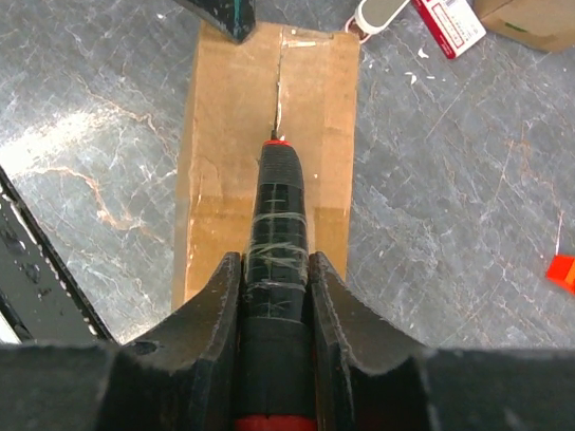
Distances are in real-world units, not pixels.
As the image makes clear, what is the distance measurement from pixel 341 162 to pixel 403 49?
0.771 ft

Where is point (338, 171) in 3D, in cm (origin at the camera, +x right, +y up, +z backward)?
(2.4, 2.1, -22.0)

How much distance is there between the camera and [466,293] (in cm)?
42.8

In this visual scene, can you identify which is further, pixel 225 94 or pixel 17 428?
pixel 225 94

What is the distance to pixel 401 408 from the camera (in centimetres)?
3.2

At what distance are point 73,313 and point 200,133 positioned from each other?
0.221 m

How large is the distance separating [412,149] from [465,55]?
10.3cm

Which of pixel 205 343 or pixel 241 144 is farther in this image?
pixel 241 144

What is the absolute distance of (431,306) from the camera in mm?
420

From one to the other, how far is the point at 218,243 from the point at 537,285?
14.60 inches

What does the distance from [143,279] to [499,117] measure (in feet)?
1.155

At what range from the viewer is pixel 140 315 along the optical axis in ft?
1.181

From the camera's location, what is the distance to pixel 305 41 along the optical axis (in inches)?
8.47

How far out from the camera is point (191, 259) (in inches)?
7.94

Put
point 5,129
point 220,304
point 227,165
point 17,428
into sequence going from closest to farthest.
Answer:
point 17,428 < point 220,304 < point 227,165 < point 5,129

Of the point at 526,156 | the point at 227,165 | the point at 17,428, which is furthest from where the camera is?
the point at 526,156

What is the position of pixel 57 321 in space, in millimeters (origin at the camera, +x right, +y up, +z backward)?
(-175, -81, -345)

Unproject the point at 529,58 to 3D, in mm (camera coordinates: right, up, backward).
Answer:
(232, 151, -436)

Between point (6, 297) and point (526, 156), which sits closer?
point (6, 297)

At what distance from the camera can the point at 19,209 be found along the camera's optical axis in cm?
33.9

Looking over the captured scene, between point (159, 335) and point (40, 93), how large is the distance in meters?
0.325

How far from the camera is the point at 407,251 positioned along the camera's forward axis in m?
0.412

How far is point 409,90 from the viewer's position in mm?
408
